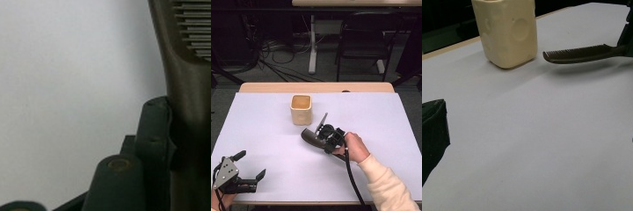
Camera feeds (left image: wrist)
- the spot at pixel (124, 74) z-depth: 12.6 centimetres.
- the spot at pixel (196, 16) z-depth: 8.5 centimetres.
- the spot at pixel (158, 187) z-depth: 7.2 centimetres.
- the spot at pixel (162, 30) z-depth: 8.8 centimetres.
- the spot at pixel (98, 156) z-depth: 13.1 centimetres.
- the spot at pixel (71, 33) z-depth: 12.9 centimetres.
